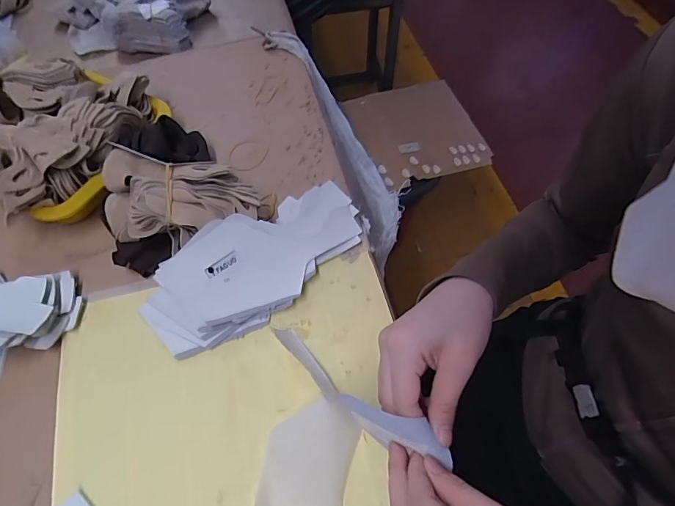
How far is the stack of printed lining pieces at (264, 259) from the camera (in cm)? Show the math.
Endpoints: (158, 336), (341, 189)
True size ≈ 23.7 cm
Apparent size = √((341 - 158)² + (336 - 189)²) = 235 px
Focal length ≈ 410 px
Depth = focal length × true size / apparent size = 410 × 23.7 / 235 = 41.3 cm
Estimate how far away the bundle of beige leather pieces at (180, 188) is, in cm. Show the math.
Endpoints: (105, 217), (259, 194)
True size ≈ 15.6 cm
Apparent size = √((259 - 105)² + (217 - 194)²) = 156 px
Depth = focal length × true size / apparent size = 410 × 15.6 / 156 = 41.0 cm
